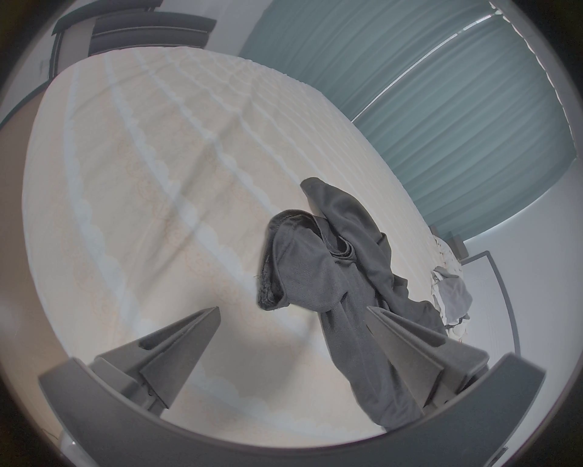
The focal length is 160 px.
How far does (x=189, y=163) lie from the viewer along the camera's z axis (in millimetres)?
131

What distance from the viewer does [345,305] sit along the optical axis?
0.167 m

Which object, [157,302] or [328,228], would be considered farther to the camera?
[328,228]

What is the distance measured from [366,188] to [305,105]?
0.370 meters

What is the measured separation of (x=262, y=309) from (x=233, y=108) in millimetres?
292

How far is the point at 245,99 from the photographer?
0.246 meters

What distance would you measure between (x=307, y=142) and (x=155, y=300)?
34.2 centimetres

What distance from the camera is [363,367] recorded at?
0.132 metres

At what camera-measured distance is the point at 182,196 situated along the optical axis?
0.116 m

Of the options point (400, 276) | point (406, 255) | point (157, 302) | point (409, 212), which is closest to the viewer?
point (157, 302)

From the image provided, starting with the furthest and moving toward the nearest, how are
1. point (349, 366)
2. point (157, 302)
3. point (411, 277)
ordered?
point (411, 277) → point (349, 366) → point (157, 302)

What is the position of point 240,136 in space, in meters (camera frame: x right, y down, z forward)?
(-0.068, -0.133, 0.191)

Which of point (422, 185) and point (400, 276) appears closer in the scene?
point (400, 276)

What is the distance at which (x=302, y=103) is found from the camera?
1.480ft

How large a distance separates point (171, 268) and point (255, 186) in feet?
0.382

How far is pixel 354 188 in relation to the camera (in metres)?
0.334

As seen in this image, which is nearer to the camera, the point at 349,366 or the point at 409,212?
the point at 349,366

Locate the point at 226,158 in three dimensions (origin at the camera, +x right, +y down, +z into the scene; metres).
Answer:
(-0.073, -0.084, 0.161)

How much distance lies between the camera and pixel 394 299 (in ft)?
0.651

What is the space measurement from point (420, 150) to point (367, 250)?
5.036 ft

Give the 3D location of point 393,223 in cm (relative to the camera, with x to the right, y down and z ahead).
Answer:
(30.5, -2.9, 41.6)

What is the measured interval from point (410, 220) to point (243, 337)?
0.783m

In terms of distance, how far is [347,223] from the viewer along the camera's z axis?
19.7cm
